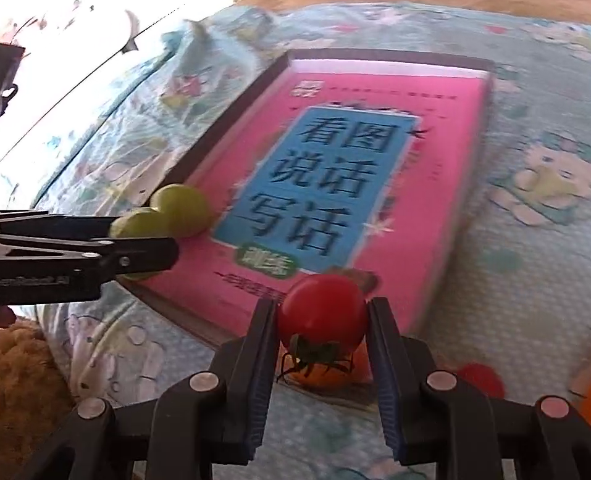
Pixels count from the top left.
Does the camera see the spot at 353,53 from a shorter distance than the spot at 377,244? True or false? false
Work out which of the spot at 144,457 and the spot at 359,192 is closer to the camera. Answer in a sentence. In this photo, of the spot at 144,457 and the spot at 359,192, the one closer to the camera is the spot at 144,457.
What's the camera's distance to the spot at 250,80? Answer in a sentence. The spot at 250,80 appears at a camera distance of 16.5 in.
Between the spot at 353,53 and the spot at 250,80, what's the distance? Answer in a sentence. As the crow flies, the spot at 353,53 to the spot at 250,80 is 5.2 in.
